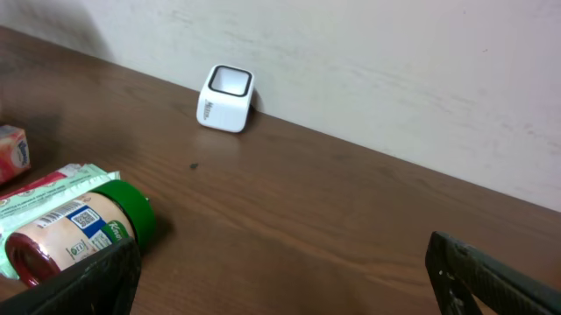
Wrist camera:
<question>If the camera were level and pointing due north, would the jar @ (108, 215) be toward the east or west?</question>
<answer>West</answer>
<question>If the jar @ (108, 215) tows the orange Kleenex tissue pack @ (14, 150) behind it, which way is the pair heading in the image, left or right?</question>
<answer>Right</answer>
